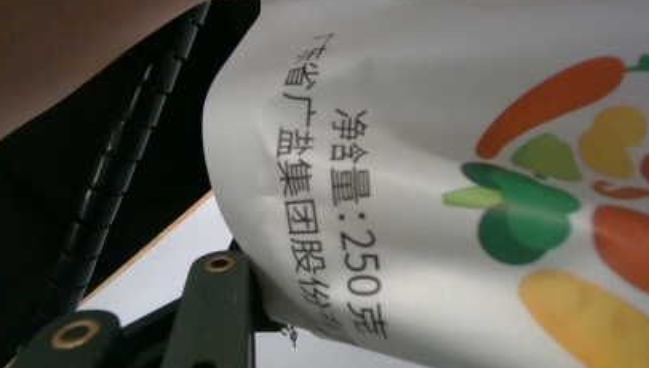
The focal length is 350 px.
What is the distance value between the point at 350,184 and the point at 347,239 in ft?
0.035

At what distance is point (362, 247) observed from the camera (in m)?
0.066

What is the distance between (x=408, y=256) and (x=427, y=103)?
0.095ft

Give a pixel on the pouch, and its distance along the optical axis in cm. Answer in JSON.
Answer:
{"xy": [427, 154], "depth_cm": 6.3}

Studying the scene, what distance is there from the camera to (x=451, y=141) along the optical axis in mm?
64

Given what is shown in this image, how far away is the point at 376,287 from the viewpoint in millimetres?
65

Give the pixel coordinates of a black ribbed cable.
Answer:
[117, 168]

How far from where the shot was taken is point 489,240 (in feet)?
0.186

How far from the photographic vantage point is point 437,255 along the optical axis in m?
0.061

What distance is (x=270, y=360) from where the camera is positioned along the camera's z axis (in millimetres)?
225

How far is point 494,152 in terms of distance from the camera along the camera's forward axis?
0.203 feet

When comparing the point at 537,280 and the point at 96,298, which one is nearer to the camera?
the point at 537,280

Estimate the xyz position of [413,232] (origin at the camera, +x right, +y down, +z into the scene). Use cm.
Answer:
(1.6, 0.9, 6.2)

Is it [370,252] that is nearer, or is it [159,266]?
[370,252]

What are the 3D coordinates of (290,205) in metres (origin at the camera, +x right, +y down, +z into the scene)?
(-0.007, 0.004, 0.071)

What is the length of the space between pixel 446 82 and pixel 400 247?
1.26 inches

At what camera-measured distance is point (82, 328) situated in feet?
0.205

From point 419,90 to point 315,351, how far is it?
0.198m

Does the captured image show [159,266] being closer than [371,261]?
No
